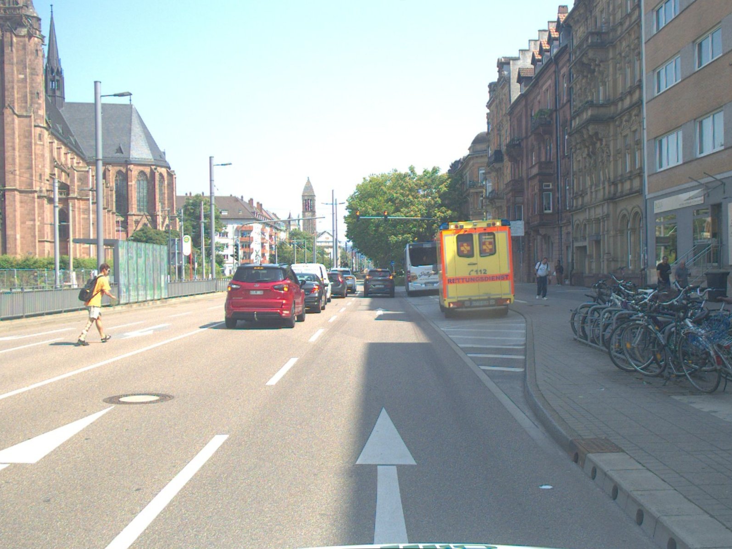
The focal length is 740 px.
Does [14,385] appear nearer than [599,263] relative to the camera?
Yes

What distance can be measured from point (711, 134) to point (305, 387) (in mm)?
25120

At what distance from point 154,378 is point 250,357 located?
101 inches

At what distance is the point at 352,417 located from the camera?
7769mm

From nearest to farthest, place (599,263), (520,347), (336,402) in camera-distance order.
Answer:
(336,402), (520,347), (599,263)

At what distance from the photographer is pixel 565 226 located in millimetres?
50972

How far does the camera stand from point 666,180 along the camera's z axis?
109 feet

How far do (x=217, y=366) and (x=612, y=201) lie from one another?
33154 millimetres

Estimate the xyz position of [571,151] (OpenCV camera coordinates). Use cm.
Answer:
(1375, -782, 4879)

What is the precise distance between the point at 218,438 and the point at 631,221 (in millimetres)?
35129

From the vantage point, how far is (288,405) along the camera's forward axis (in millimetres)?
8481

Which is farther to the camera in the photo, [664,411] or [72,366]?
[72,366]

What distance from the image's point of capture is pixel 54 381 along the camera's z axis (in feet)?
33.6

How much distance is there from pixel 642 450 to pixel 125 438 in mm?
4465

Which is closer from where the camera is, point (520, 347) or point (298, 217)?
point (520, 347)

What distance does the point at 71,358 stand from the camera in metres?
13.3

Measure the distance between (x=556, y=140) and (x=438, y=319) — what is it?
34013 mm

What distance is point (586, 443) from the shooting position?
604 centimetres

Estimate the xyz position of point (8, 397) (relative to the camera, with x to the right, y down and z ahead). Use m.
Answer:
(-4.24, 1.39, 8.99)

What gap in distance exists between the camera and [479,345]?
14606 millimetres

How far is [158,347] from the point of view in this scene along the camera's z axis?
14.7m

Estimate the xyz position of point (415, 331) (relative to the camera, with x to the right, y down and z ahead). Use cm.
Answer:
(120, 133, 1784)

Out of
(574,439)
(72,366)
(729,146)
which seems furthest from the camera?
(729,146)
